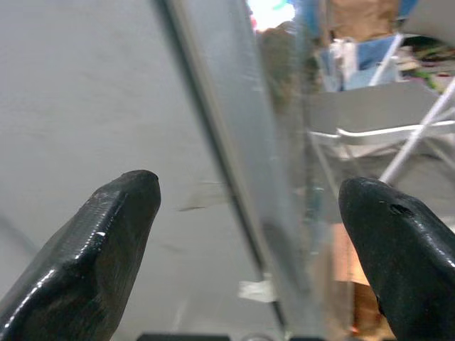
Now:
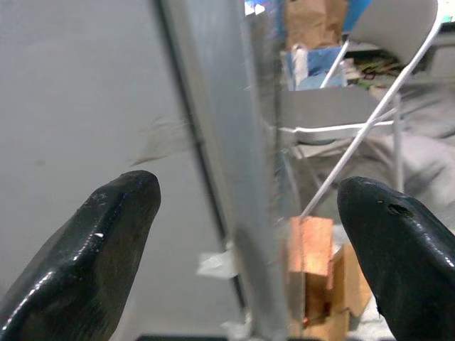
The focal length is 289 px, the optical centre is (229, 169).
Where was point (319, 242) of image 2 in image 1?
hidden
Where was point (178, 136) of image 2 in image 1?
[217, 191]
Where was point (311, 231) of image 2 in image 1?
hidden
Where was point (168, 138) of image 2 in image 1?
[208, 192]
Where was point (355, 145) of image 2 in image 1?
[411, 145]
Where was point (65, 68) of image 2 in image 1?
[124, 140]
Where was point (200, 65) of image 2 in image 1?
[232, 140]
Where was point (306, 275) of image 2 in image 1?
[354, 285]
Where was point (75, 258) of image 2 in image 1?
on the gripper
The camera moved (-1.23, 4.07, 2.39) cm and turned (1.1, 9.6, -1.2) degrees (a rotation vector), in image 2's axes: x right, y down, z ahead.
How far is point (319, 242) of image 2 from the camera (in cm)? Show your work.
Match in image 1: hidden, so can't triangulate
Depth: about 84.6 cm
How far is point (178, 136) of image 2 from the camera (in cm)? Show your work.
Match in image 1: (217, 191)
Lens distortion: small
With the camera's turn undone = (217, 191) rotated by (-1.1, -9.6, 1.2) degrees = (167, 196)
Disparity in y = 196 - 136 = 60 px
Pixels from centre = 196 - 169 = 27 px
Depth = (focal length * move down - pixels from centre * move ahead) / disparity = (289 * 4.07 - 27 * 2.39) / 60 = (1176.23 - 64.53) / 60 = 1111.7 / 60 = 18.5 cm
